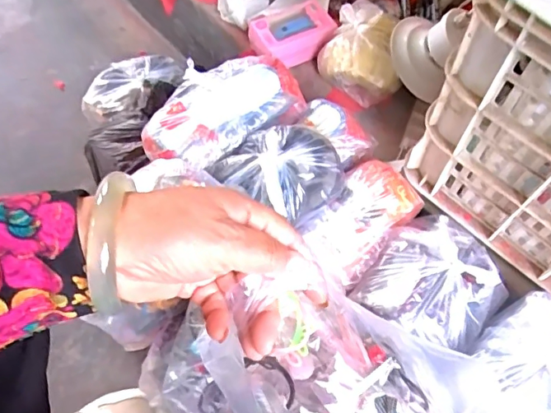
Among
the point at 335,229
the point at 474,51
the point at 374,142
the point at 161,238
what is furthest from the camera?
the point at 374,142

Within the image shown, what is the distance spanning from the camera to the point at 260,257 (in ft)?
0.842

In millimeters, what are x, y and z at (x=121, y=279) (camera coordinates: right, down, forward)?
(-79, 37, 252)

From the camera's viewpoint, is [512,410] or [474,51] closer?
[474,51]

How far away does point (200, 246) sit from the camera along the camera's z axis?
237mm

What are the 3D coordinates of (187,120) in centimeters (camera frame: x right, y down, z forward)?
(-9.9, -9.7, 55.3)

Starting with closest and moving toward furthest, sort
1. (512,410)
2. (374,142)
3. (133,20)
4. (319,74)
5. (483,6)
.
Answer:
(483,6) < (512,410) < (374,142) < (319,74) < (133,20)

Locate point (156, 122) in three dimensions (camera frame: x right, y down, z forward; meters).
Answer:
(-0.135, -0.095, 0.555)

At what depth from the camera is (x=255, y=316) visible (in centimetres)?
27.3

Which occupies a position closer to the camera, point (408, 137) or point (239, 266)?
point (239, 266)

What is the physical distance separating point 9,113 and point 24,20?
0.226 m

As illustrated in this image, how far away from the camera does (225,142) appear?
22.14 inches

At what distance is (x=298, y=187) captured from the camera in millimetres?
512

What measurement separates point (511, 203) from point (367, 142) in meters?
0.172

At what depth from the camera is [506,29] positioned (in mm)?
359

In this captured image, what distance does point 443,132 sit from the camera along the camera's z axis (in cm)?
50.4

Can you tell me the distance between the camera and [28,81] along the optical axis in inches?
37.92

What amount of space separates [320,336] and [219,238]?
0.653 ft

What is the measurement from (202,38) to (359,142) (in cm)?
38.4

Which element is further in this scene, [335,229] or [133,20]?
[133,20]

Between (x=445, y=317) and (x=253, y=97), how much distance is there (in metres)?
0.318

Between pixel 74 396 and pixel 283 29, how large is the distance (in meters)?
0.587

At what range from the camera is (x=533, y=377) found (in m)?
0.451
